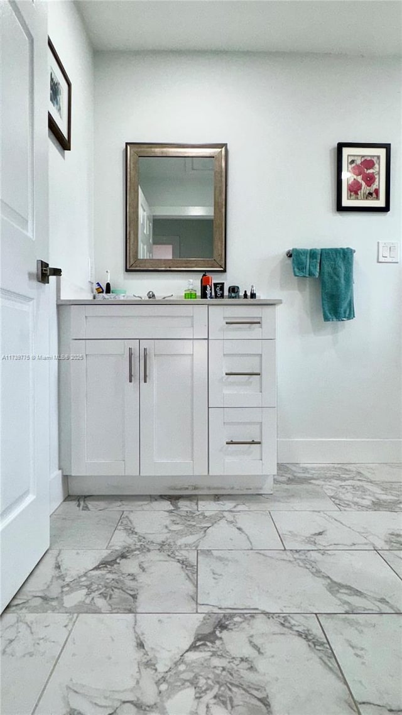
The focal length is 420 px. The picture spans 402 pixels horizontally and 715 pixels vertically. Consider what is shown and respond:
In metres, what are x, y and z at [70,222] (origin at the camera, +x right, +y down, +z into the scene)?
(-0.62, -0.64, 1.99)

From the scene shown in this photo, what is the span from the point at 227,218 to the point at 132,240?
1.85ft

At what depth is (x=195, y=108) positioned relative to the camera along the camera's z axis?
2.41 m

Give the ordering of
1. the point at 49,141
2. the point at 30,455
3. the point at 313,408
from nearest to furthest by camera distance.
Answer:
1. the point at 30,455
2. the point at 49,141
3. the point at 313,408

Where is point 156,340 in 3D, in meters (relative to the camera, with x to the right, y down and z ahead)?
(-0.20, -0.07, 1.86)

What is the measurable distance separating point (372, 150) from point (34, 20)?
6.34ft

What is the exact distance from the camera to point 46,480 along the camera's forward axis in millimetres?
1373

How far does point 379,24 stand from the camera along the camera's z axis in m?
2.22

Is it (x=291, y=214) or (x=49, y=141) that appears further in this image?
(x=291, y=214)

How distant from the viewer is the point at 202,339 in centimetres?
187

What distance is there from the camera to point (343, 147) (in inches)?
95.8

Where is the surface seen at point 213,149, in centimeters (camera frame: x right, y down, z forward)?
(7, -119, 241)

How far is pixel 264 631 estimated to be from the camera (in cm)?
98

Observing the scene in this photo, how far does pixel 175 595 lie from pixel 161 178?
82.1 inches

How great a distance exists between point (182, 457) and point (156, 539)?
45cm

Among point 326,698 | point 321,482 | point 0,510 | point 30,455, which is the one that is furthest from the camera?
point 321,482

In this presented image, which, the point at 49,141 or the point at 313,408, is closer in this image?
the point at 49,141

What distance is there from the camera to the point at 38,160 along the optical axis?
130cm

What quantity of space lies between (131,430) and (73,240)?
37.8 inches

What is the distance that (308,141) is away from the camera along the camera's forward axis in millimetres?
2445

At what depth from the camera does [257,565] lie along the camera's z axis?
1282 millimetres

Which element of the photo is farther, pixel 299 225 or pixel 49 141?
pixel 299 225

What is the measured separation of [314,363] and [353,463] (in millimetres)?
630
